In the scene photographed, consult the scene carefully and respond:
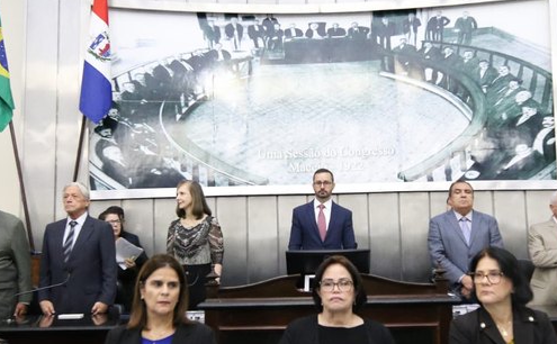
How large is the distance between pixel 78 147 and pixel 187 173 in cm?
103

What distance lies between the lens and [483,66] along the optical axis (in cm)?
528

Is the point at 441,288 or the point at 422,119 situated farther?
the point at 422,119

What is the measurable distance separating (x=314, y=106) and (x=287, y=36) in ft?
2.41

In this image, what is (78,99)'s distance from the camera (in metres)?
5.56

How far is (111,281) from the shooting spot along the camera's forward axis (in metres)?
3.73

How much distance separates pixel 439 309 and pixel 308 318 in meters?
1.03

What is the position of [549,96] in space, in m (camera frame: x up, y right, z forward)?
(0.72, 2.55, 5.18)

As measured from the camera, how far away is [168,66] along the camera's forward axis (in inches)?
218

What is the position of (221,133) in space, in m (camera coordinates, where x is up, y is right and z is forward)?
(0.36, -0.53, 5.40)

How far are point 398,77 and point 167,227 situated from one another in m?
2.60

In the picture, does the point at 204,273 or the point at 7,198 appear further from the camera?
the point at 7,198

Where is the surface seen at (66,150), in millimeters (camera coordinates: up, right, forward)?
(195, -1960, 5460)

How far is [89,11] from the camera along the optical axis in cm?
564

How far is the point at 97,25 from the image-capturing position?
5342 mm

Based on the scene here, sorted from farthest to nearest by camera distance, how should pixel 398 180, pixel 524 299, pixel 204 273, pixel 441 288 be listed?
pixel 398 180
pixel 204 273
pixel 441 288
pixel 524 299

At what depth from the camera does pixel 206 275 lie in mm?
3883

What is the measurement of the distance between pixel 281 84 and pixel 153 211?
1701 mm

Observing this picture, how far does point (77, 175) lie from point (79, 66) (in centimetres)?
105

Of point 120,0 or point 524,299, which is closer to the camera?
point 524,299

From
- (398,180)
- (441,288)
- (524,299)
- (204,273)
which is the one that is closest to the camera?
(524,299)

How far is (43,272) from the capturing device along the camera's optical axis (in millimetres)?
3862

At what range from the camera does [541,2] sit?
17.5ft
